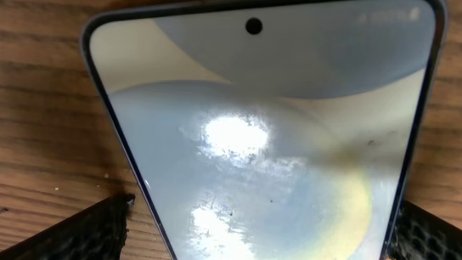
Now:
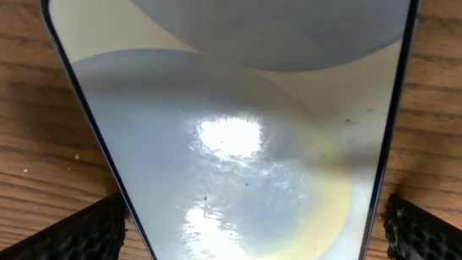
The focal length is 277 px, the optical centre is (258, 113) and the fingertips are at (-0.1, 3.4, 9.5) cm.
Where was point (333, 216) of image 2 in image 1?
[352, 225]
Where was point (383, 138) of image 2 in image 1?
[403, 155]
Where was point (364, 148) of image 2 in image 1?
[386, 164]
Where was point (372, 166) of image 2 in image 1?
[393, 181]
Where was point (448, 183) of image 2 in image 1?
out of view
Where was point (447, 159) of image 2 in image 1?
out of view
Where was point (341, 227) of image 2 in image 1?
[362, 238]
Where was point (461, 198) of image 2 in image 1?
out of view
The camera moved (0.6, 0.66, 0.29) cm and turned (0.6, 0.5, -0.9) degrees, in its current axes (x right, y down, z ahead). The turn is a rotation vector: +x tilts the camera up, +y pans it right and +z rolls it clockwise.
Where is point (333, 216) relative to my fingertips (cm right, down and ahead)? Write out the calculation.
Same point in image 1: (352, 225)
Lens distortion: small
Without the rotation = (352, 225) rotated by (-0.6, -0.5, 0.9) degrees = (348, 230)
Disparity in x = 348 - 333 = 15 px
Pixels from centre = 348 - 258 = 90 px
Depth = (focal length * move right - pixels from centre * move ahead) / disparity = (277 * 0.6 - 90 * 0.29) / 15 = (166.2 - 26.1) / 15 = 140.1 / 15 = 9.3 cm
Right of the camera = (x - centre x) * depth / focal length = (333 - 258) * 9.3 / 277 = 2.5 cm
Down from the camera = (y - centre y) * depth / focal length = (216 - 113) * 9.3 / 277 = 3.5 cm
Offset = (right, down, depth) - fingertips = (2.5, 3.5, 9.3) - (-0.1, 3.4, 9.5) = (2.6, 0.1, -0.2) cm
Between the fingers? maybe
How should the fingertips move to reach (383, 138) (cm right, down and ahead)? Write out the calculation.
Same point in image 1: (403, 155)
Lens distortion: small
Without the rotation = (403, 155) rotated by (-0.6, -0.5, 0.9) degrees = (399, 160)
Disparity in y = 160 - 138 = 22 px
Pixels from centre = 160 - 113 = 47 px
Depth = (focal length * move down - pixels from centre * move ahead) / disparity = (277 * 0.66 - 47 * 0.29) / 22 = (182.82 - 13.63) / 22 = 169.19 / 22 = 7.7 cm
Right of the camera = (x - centre x) * depth / focal length = (383 - 258) * 7.7 / 277 = 3.5 cm
Down from the camera = (y - centre y) * depth / focal length = (138 - 113) * 7.7 / 277 = 0.7 cm
Offset = (right, down, depth) - fingertips = (3.5, 0.7, 7.7) - (-0.1, 3.4, 9.5) = (3.6, -2.7, -1.8) cm
Between the fingers? no
